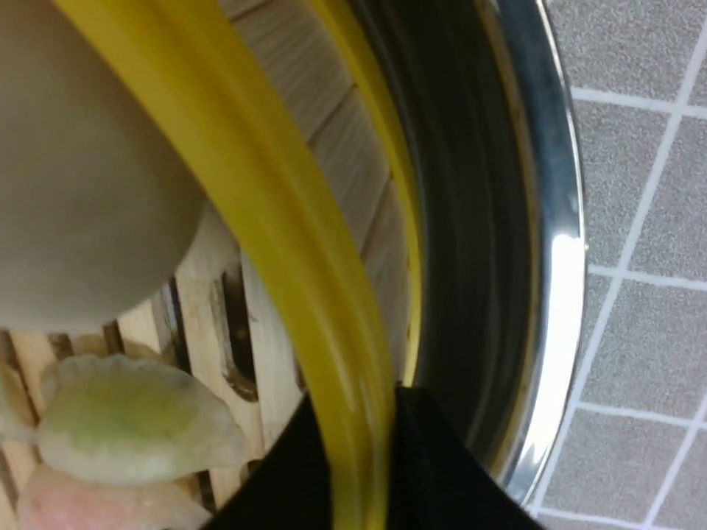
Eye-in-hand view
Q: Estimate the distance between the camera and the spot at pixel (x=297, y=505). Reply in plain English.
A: The spot at pixel (x=297, y=505) sits about 78 millimeters away.
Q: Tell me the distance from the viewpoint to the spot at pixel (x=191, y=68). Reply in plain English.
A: I'd say 61 millimeters.
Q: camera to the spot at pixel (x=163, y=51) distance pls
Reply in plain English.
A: It's 60 millimeters away.
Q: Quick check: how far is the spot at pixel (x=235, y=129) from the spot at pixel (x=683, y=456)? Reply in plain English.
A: Around 246 millimeters, point to point.
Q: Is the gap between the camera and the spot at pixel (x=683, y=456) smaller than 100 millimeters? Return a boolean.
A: False
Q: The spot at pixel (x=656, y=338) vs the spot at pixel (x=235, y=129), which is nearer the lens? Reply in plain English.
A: Looks like the spot at pixel (x=235, y=129).
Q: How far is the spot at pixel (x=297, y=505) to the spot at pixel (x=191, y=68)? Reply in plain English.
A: ~50 millimeters
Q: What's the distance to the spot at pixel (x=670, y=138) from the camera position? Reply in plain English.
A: Roughly 197 millimeters from the viewpoint.
